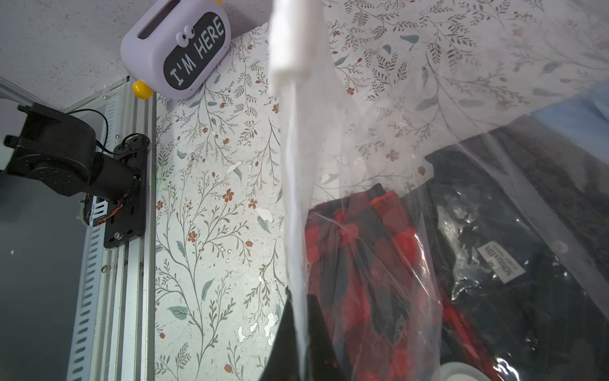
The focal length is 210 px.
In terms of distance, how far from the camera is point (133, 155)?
40.7 cm

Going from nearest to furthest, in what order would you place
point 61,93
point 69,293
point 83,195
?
1. point 69,293
2. point 83,195
3. point 61,93

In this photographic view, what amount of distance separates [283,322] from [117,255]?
1.329ft

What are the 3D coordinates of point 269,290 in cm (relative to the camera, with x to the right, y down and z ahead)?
(-4.1, 12.3, 26.9)

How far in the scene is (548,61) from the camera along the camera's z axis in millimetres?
286

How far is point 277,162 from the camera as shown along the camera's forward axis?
33.6cm

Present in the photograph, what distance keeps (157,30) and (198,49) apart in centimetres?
6.5

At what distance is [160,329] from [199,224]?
0.135m

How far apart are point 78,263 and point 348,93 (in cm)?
52.6

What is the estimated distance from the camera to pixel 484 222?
22.3 centimetres

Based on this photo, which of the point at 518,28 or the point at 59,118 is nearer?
the point at 59,118

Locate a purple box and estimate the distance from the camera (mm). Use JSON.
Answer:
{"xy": [178, 49], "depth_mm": 378}

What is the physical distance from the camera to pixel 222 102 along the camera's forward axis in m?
0.414

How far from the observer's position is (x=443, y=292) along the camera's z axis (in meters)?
0.209

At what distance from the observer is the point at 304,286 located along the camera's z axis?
0.281 feet

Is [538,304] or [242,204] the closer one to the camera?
[538,304]

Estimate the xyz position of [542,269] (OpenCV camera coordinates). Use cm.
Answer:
(22.4, 7.2, 19.8)

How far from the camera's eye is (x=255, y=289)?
0.899ft
